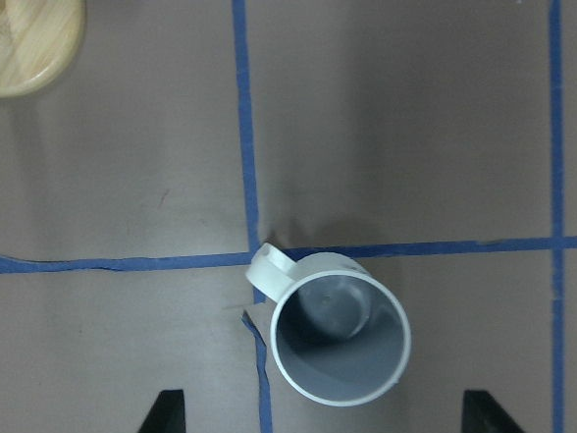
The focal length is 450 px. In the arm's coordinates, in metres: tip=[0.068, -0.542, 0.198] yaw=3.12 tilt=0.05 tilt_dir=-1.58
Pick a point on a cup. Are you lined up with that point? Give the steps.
Cup: at (340, 334)
Spot straight below the gripper: (303, 292)
Gap right in the picture ≈ 0.029 m
Gap up in the picture ≈ -0.035 m
Picture right, in the arm's axes = (cos(yaw), sin(yaw)) = (cos(3.12), sin(3.12)) = (-1.000, 0.022)
Picture up, in the arm's axes = (-sin(yaw), cos(yaw)) = (-0.022, -1.000)
Move = gap right × picture right + gap up × picture up = 0.029 × (-1.000, 0.022) + (-0.035) × (-0.022, -1.000) = (-0.028, 0.036) m
Target = tip + move = (0.068, -0.542) + (-0.028, 0.036) = (0.040, -0.506) m
Distance to move = √((-0.028)² + 0.036²) = 0.046 m
Lined up (within 0.02 m)? 0.046 ≥ 0.02, so no
